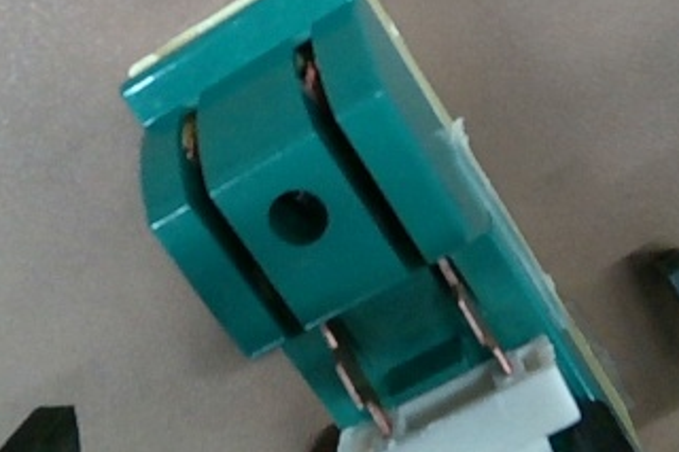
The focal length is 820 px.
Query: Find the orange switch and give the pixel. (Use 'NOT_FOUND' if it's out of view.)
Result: NOT_FOUND
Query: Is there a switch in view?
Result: yes
